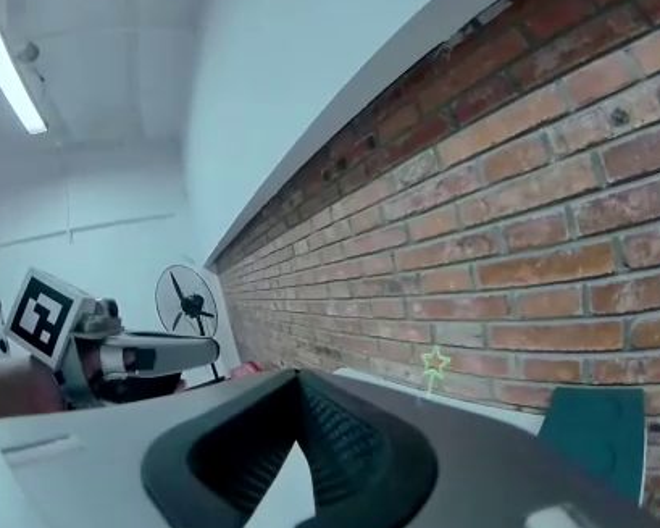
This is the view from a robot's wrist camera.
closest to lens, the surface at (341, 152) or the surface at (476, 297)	surface at (476, 297)
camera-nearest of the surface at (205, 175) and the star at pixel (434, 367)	star at pixel (434, 367)
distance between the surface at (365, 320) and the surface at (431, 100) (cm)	56.9
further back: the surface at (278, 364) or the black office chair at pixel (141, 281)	Not in this picture.
